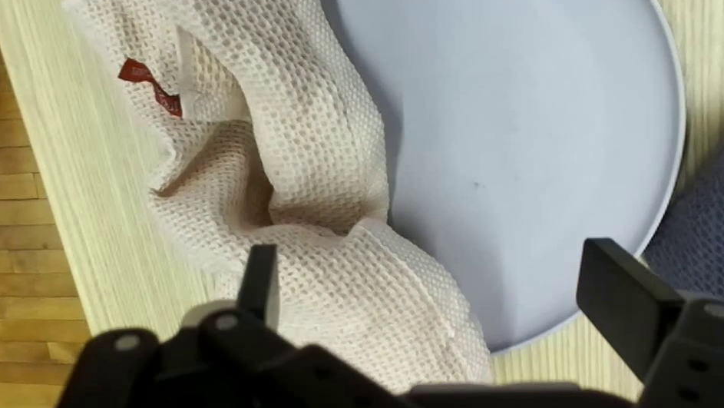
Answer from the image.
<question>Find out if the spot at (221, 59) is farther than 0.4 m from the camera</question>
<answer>No.</answer>
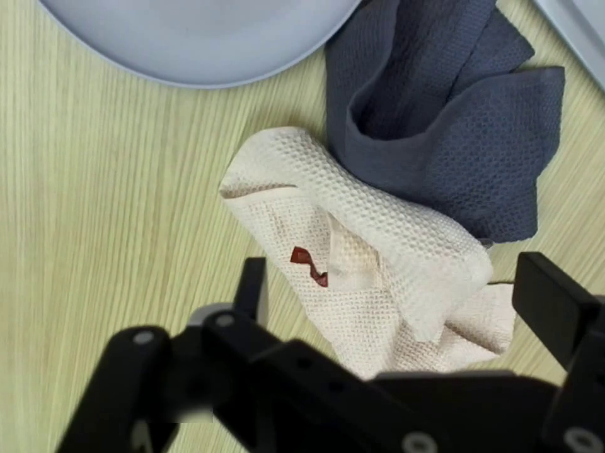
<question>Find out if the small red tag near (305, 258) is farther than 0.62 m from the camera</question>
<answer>No.</answer>
